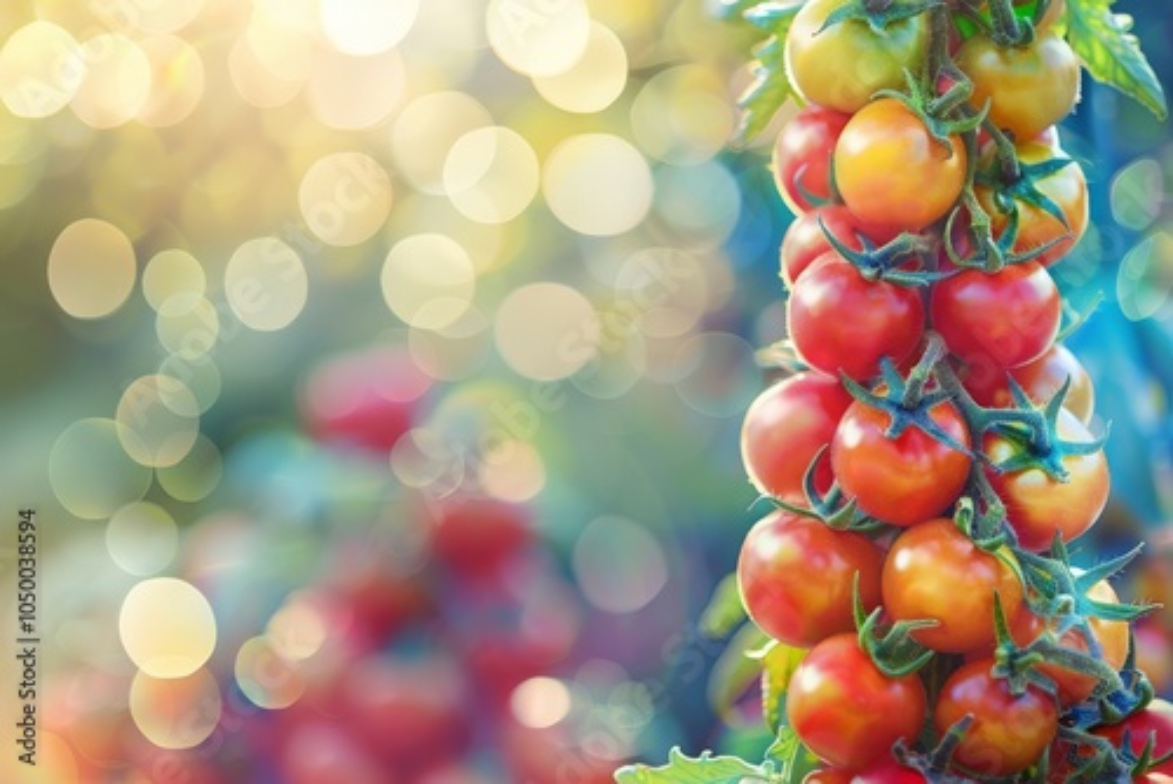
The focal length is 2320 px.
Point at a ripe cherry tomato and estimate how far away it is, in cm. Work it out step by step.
Pixel: (805, 578)
Endpoints: (737, 573), (878, 580)
Size in the image = sqrt((878 - 737)^2 + (580 - 573)^2) = 141 px
Actual size ≈ 2.9 cm
Depth = focal length * actual size / size in the image = 2320 * 2.9 / 141 = 47.7 cm
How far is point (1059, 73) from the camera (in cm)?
47.5
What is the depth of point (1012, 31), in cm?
47.2
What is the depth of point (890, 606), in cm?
46.9
